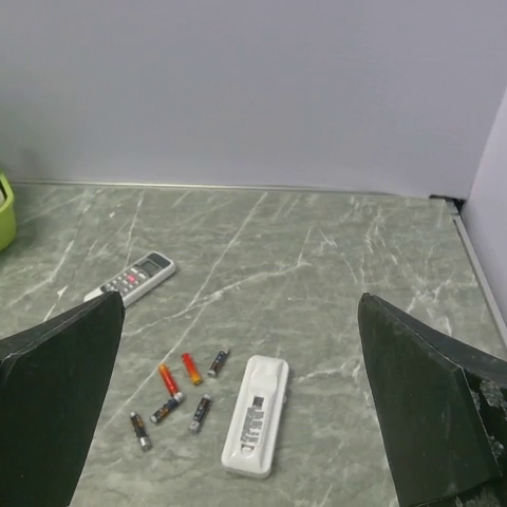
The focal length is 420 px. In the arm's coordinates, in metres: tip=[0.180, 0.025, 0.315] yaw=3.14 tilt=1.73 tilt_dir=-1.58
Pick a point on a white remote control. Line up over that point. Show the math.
White remote control: at (256, 415)
Where the gripper would land: below the image
Offset right in the image ≈ -0.012 m
Offset up in the image ≈ 0.110 m
Image right, in the arm's axes = (cos(yaw), sin(yaw)) = (cos(3.14), sin(3.14)) = (-1.000, 0.002)
Image up, in the arm's axes = (-sin(yaw), cos(yaw)) = (-0.002, -1.000)
Move = offset right * image right + offset up * image up = -0.012 * (-1.000, 0.002) + 0.110 * (-0.002, -1.000) = (0.012, -0.110) m
Goal = tip + move = (0.180, 0.025) + (0.012, -0.110) = (0.192, -0.085) m
Distance to move = sqrt(0.012^2 + (-0.110)^2) = 0.111 m
Lined up already (within 0.02 m)? 0.111 >= 0.02, so no
